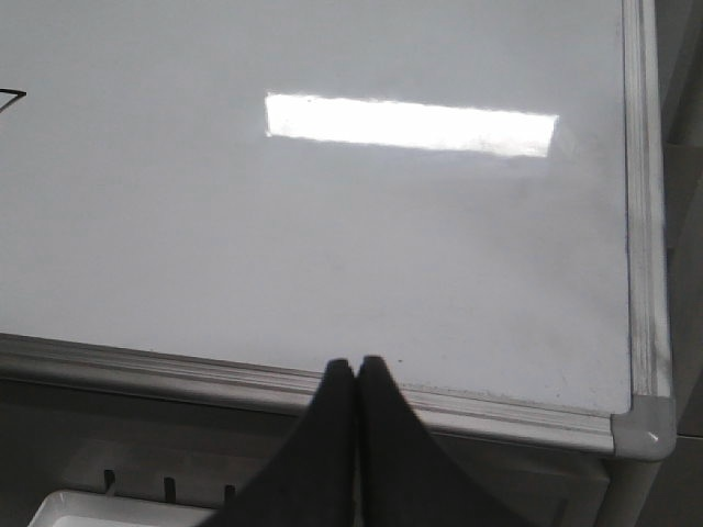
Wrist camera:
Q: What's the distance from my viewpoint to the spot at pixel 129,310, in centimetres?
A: 27.9 centimetres.
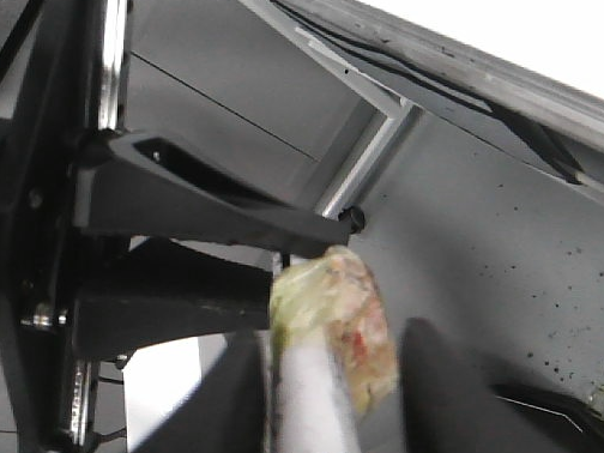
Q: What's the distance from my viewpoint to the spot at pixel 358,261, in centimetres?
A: 14.5 centimetres.
